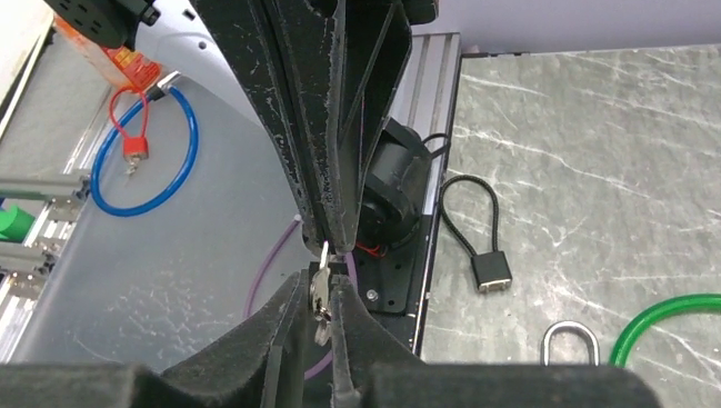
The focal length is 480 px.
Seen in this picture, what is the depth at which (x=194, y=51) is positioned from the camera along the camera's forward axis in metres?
0.347

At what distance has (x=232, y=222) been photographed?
0.596 metres

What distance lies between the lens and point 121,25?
340 mm

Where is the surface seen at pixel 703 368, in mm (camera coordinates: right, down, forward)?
(285, 137, 405)

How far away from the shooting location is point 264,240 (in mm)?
570

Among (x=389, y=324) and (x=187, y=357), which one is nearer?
(x=389, y=324)

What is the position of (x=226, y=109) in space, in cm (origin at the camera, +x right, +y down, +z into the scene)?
(-19.7, -13.8, 70.2)

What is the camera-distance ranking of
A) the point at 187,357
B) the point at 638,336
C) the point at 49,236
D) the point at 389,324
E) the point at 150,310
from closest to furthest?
the point at 638,336, the point at 389,324, the point at 187,357, the point at 150,310, the point at 49,236

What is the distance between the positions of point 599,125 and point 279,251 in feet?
1.263

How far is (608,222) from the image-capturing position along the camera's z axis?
0.487 metres

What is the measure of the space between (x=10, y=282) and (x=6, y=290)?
0.040 feet

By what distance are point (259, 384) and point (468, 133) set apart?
1.793ft

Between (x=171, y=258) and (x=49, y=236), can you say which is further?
(x=49, y=236)

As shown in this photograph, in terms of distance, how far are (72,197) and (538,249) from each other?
0.624 m

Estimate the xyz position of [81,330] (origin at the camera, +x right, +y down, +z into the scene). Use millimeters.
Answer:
(-346, 157, 572)

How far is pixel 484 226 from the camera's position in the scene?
517 millimetres

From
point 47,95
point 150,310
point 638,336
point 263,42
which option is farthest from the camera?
point 47,95

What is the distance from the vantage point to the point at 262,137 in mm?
656

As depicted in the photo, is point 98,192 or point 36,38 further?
point 36,38

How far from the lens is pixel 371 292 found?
0.497 metres

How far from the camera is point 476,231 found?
516 millimetres

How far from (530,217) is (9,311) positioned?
67.6 centimetres

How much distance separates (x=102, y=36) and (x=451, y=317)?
0.387 m
